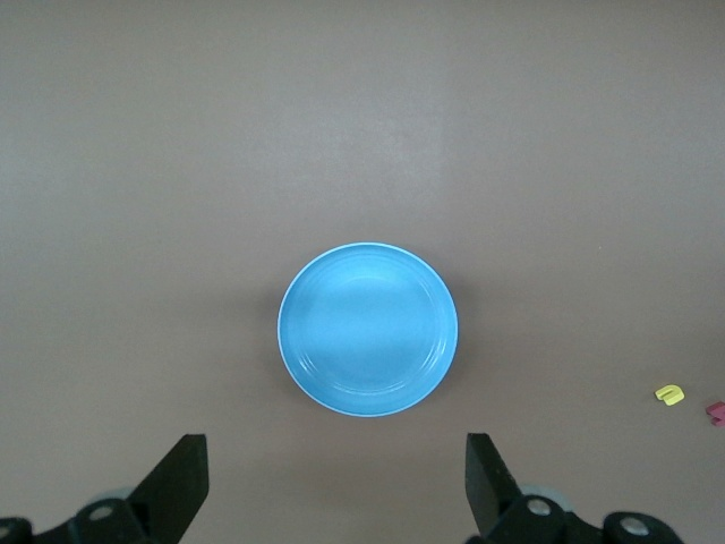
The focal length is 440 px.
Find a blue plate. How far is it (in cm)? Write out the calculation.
Position in the image: (368, 322)
Edges: (278, 329), (457, 329)
Span in the image = 457 - 278 = 179 px
Real span ~ 19.7 cm
Distance from the camera = focal length * real span / span in the image = 440 * 19.7 / 179 = 48.4 cm
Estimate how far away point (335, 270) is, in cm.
49.2
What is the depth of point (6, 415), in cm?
52.5
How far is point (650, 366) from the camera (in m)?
0.513
